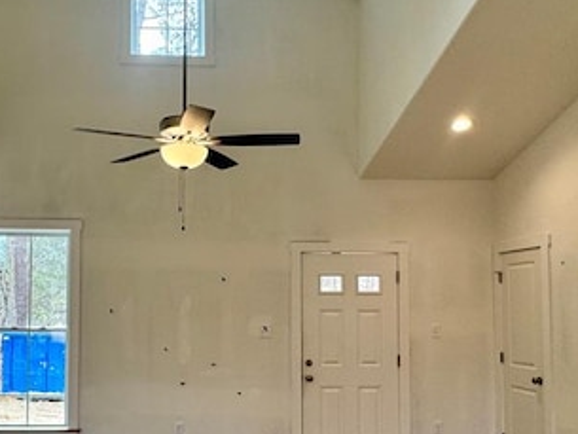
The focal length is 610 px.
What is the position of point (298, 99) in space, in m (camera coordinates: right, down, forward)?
(0.04, -1.07, 5.96)

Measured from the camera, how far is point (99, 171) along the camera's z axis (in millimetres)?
5402

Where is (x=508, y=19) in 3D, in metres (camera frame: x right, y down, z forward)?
(1.32, -1.21, 4.36)

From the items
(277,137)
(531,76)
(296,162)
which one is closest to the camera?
(277,137)

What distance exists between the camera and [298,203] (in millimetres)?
5823

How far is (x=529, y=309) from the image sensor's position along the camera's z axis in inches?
221

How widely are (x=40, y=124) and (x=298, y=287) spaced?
2770 millimetres

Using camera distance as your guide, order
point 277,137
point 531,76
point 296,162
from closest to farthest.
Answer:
point 277,137
point 531,76
point 296,162

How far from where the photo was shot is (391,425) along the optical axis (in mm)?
5703

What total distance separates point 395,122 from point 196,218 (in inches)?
72.7

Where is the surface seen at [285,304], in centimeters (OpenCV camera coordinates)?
(-5, 81, 566)

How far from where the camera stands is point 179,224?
18.1 ft

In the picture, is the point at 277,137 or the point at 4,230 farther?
the point at 4,230

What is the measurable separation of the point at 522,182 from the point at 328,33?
7.19 feet

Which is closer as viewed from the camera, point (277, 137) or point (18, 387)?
point (277, 137)

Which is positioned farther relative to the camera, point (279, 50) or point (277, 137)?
point (279, 50)

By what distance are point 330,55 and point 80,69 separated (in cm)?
233

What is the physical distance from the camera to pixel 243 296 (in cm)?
558

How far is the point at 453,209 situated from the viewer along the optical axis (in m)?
6.17

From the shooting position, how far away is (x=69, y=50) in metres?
5.51

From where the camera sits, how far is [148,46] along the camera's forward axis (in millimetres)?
5762

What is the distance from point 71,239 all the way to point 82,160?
728mm

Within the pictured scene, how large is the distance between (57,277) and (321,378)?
8.47 ft
